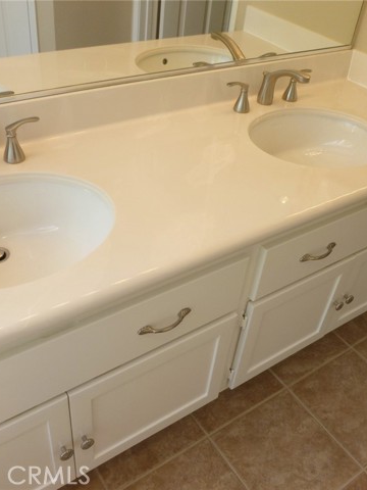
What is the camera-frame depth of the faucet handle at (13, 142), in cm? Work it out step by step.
Edge pixels: (24, 117), (8, 163)
Actual size across the line of sight: about 11.3 cm
Size in the image = sqrt((24 - 8)^2 + (163 - 117)^2) = 49 px
Focal length: about 470 px
Distance = focal length * actual size / size in the image = 470 * 11.3 / 49 = 108.4 cm
